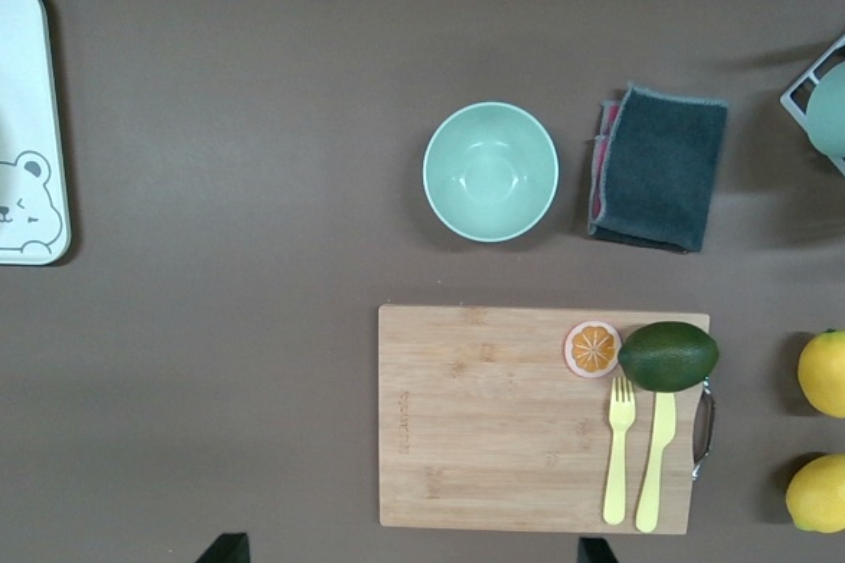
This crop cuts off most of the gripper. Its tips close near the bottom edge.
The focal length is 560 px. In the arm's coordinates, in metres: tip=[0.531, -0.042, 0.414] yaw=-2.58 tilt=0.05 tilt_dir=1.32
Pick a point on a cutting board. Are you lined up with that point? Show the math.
Cutting board: at (480, 416)
Going straight down, the gripper lands at: (456, 346)
Gap right in the image: about 0.023 m
Gap up in the image: about -0.075 m
Image right, in the arm's axes = (cos(yaw), sin(yaw)) = (cos(-2.58), sin(-2.58)) = (-0.846, -0.533)
Image up, in the arm's axes = (-sin(yaw), cos(yaw)) = (0.533, -0.846)
Move = gap right * image right + gap up * image up = 0.023 * (-0.846, -0.533) + (-0.075) * (0.533, -0.846) = (-0.059, 0.051) m
New position = tip + move = (0.531, -0.042) + (-0.059, 0.051) = (0.472, 0.009) m
Length of the move = sqrt((-0.059)^2 + 0.051^2) = 0.078 m
Lined up (within 0.02 m)? 0.078 >= 0.02, so no
